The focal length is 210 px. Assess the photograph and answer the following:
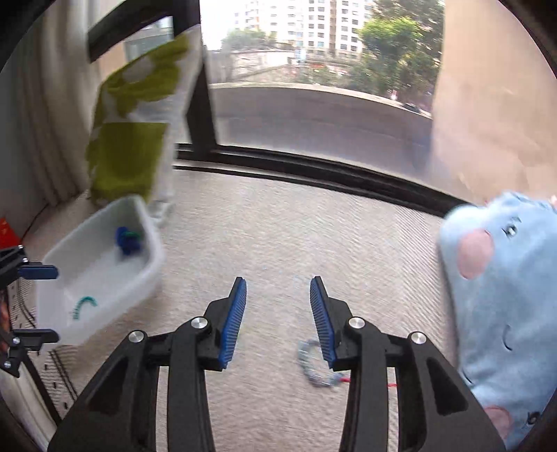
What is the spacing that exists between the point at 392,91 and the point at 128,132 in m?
0.496

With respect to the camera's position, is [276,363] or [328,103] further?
[328,103]

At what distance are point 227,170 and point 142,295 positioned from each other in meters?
0.333

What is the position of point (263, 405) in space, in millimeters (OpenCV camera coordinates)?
(-14, 192, 176)

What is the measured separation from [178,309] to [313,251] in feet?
0.699

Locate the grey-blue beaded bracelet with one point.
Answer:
[306,366]

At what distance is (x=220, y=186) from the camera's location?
432 millimetres

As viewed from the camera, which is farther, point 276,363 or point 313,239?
point 313,239

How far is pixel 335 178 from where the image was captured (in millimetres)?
431

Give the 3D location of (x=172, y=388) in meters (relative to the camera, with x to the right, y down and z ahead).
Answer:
(-0.030, 0.045, 0.043)

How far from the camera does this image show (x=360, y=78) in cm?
30.8

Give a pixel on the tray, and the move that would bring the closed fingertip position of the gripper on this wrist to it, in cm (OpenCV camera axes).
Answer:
(153, 243), offset (-15.8, -2.0, 11.3)

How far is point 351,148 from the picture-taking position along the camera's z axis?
1.353ft

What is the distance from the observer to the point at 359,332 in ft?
0.226

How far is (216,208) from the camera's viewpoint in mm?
387

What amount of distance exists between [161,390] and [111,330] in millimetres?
123

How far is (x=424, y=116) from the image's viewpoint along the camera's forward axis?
310 mm

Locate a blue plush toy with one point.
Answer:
(505, 278)

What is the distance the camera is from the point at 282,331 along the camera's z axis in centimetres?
23.9

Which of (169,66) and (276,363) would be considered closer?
(276,363)
